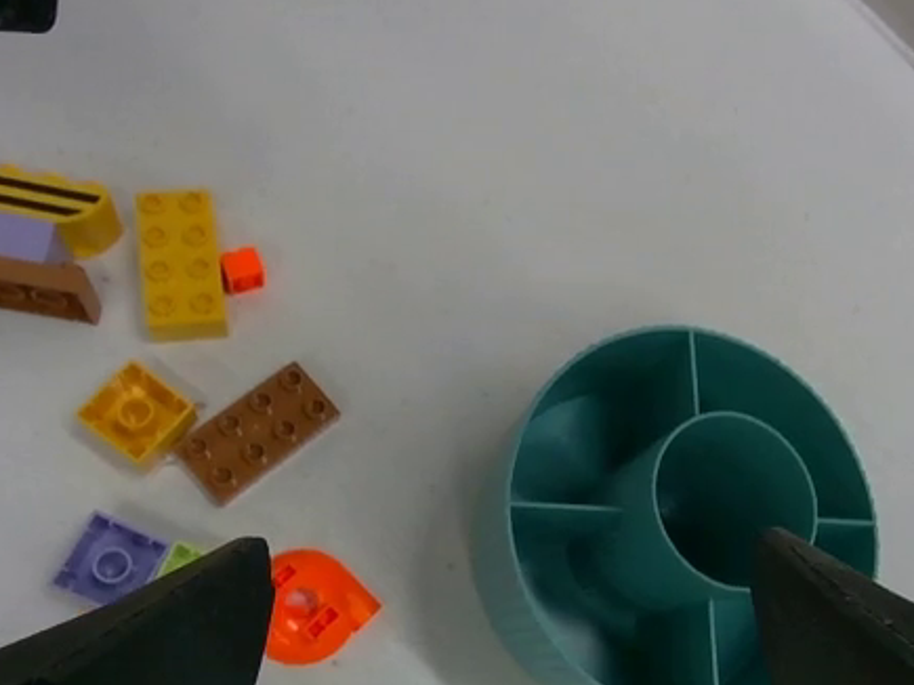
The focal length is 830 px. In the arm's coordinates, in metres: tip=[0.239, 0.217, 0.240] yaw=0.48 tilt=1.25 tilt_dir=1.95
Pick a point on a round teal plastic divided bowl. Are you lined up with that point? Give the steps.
Round teal plastic divided bowl: pixel (641, 463)
Going straight down, the gripper lands at: (382, 668)
Error right in the picture ≈ 0.075 m
Error up in the picture ≈ 0.060 m
Picture right, in the arm's axes = (cos(yaw), sin(yaw)) = (cos(0.48), sin(0.48)) = (0.887, 0.462)
Picture up, in the arm's axes = (-sin(yaw), cos(yaw)) = (-0.462, 0.887)
Move = error right × picture right + error up × picture up = 0.075 × (0.887, 0.462) + 0.060 × (-0.462, 0.887) = (0.039, 0.088) m
New position = tip + move = (0.239, 0.217) + (0.039, 0.088) = (0.278, 0.305) m
Distance to move = √(0.039² + 0.088²) = 0.096 m
Lined up (within 0.02 m)? 0.096 ≥ 0.02, so no
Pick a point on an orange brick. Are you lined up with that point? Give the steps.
Orange brick: pixel (244, 270)
Going straight down, the gripper lands at: (382, 668)
Error right in the picture ≈ -0.072 m
Error up in the picture ≈ 0.166 m
Picture right, in the arm's axes = (cos(yaw), sin(yaw)) = (cos(0.48), sin(0.48)) = (0.887, 0.462)
Picture up, in the arm's axes = (-sin(yaw), cos(yaw)) = (-0.462, 0.887)
Move = error right × picture right + error up × picture up = -0.072 × (0.887, 0.462) + 0.166 × (-0.462, 0.887) = (-0.141, 0.114) m
New position = tip + move = (0.239, 0.217) + (-0.141, 0.114) = (0.098, 0.331) m
Distance to move = √((-0.141)² + 0.114²) = 0.181 m
Lined up (within 0.02 m)? 0.181 ≥ 0.02, so no
